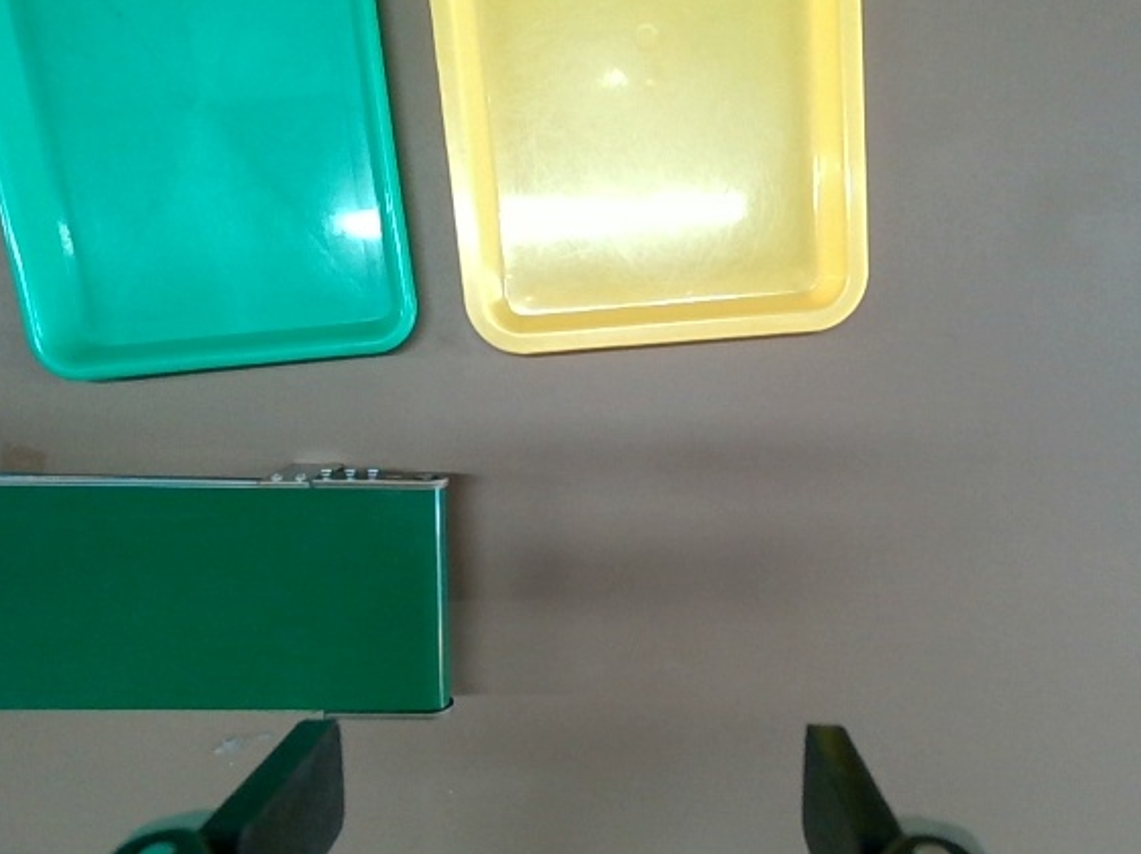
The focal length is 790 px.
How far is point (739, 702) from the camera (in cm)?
59.7
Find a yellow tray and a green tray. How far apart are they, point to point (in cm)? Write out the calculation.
Yellow tray: pixel (653, 123), depth ≈ 51.6 cm
Green tray: pixel (188, 127), depth ≈ 50.8 cm
Gap in the image plane ≈ 30.3 cm
Depth gap = 51.6 - 50.8 = 0.8 cm
Total distance = √(gap in the image plane² + depth gap²) = √(30.3² + 0.8²) = 30.3 cm
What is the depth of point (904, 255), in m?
0.540
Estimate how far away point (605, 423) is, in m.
0.553
